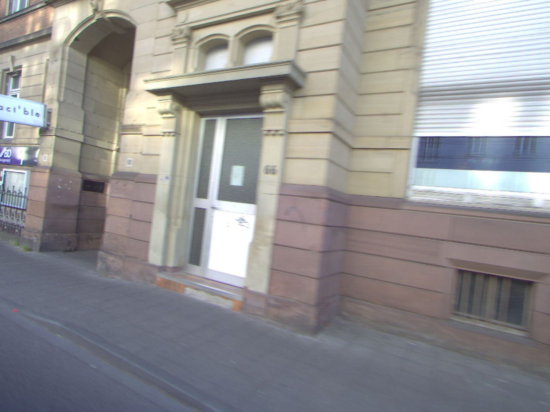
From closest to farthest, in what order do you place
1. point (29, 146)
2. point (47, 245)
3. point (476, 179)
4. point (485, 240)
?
point (485, 240) → point (476, 179) → point (47, 245) → point (29, 146)

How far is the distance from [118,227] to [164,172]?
4.88 ft

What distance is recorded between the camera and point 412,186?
487cm

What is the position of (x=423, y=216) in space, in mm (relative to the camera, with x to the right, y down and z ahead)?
(1930, 137, 4493)

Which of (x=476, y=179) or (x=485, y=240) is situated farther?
(x=476, y=179)

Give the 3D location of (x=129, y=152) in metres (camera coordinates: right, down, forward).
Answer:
(-2.68, -0.94, 6.18)

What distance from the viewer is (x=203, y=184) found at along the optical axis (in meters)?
5.80

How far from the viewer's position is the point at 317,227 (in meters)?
4.25

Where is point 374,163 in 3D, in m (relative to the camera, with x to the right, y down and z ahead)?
(1.43, -0.59, 4.94)

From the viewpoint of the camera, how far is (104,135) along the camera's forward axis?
8.60m

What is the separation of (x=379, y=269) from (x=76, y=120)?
7382 millimetres

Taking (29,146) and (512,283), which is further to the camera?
(29,146)

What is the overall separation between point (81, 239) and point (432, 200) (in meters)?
7.80

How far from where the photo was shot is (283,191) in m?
4.50

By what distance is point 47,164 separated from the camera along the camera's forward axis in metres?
7.58

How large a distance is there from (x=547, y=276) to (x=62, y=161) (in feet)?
29.3

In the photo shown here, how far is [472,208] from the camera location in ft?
14.5

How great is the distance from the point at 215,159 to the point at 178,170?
64 cm

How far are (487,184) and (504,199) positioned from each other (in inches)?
10.5

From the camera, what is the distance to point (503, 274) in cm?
412

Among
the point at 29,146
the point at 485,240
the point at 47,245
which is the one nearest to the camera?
the point at 485,240

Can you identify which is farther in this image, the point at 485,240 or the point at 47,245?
the point at 47,245

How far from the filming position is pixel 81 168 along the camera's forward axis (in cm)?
815
